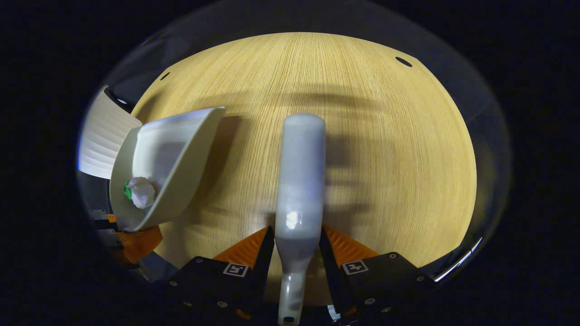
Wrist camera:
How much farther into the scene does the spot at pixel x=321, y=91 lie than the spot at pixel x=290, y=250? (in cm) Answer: The depth gap between the spot at pixel x=290, y=250 and the farther spot at pixel x=321, y=91 is 6.2 centimeters.
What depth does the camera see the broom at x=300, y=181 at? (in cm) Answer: The camera is separated from the broom at x=300, y=181 by 10.1 centimeters.
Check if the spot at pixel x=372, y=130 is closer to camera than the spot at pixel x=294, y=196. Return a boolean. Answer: false
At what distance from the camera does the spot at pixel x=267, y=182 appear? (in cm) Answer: The range from the camera to the spot at pixel x=267, y=182 is 14.3 centimeters.
